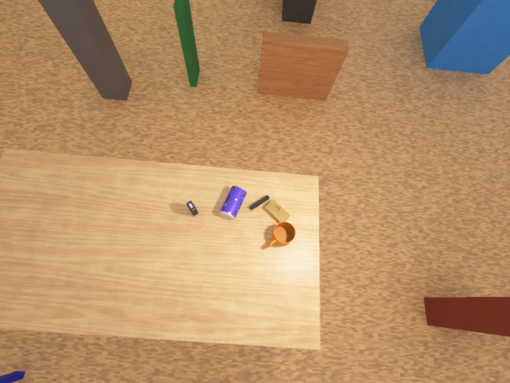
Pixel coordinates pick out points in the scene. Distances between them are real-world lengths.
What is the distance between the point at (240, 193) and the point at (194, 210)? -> 18.6 centimeters.
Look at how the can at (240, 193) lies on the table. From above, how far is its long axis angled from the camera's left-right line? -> 67°.
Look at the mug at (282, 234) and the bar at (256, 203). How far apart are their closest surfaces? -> 11.3 centimeters.
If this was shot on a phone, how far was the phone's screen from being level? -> 21°.
